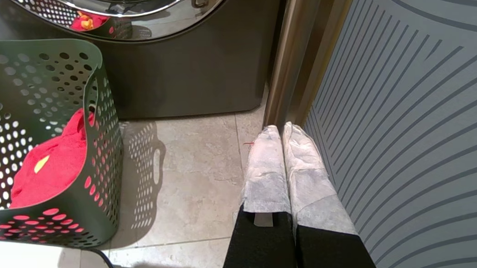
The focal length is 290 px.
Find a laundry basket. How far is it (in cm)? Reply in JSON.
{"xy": [33, 79], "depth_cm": 69.9}
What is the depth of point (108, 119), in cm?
65.8
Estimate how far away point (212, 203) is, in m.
0.80
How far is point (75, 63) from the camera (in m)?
0.69
